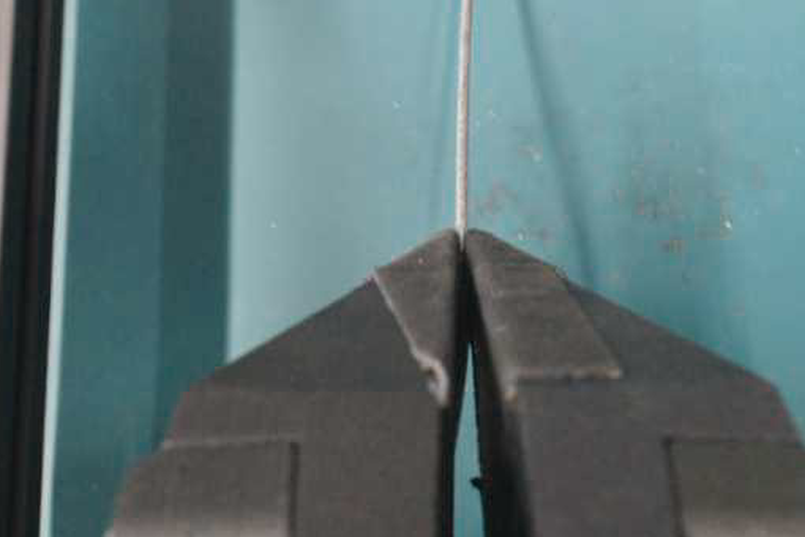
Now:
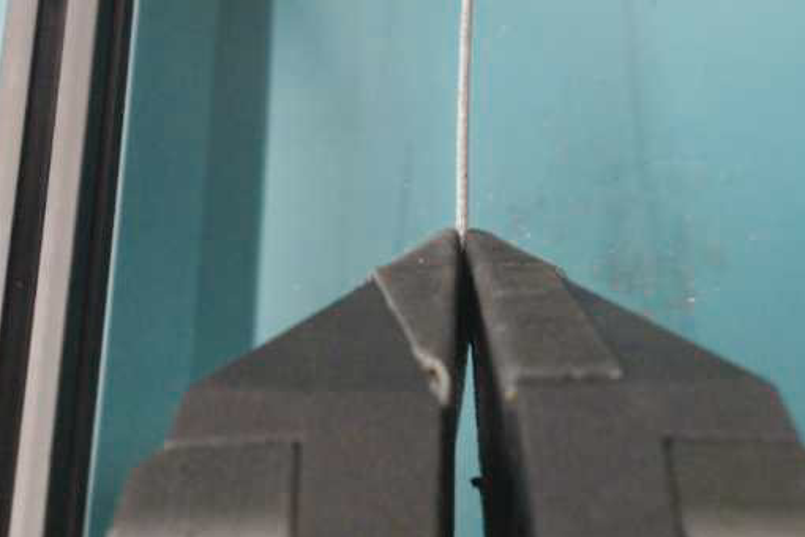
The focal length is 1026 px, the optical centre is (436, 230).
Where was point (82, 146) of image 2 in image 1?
[9, 70]
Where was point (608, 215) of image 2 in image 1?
[629, 131]
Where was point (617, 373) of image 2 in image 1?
on the gripper
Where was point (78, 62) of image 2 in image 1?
out of view
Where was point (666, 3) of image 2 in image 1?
out of view
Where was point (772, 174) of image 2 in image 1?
out of view
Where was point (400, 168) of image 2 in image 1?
[387, 86]
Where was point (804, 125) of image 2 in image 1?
out of view
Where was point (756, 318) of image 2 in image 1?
[804, 243]
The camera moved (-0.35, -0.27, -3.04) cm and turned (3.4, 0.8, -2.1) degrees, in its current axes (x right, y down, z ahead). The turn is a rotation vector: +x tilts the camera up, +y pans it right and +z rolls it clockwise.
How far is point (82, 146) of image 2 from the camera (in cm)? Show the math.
In image 1: (9, 70)
Lens distortion: small
Corrected for the turn = (9, 70) rotated by (-3.4, -0.8, 2.1) degrees = (1, 115)
Shift in x = 1 - 82 = -81 px
Pixels from centre = 1 - 436 = -435 px
Depth = (focal length * move right - pixels from centre * move ahead) / shift = (1026 * (-0.35) - (-435) * (-3.04)) / (-81) = (-359.1 - 1322.4) / (-81) = -1681.5 / (-81) = 20.8 cm
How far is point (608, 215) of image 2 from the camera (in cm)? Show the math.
In image 1: (629, 131)
Lens distortion: small
Corrected for the turn = (629, 131) rotated by (-3.4, -0.8, 2.1) degrees = (616, 199)
Shift in y = 199 - 215 = -16 px
Pixels from centre = 199 - 230 = -31 px
Depth = (focal length * move down - pixels from centre * move ahead) / shift = (1026 * (-0.27) - (-31) * (-3.04)) / (-16) = (-277.02 - 94.24) / (-16) = -371.26 / (-16) = 23.2 cm
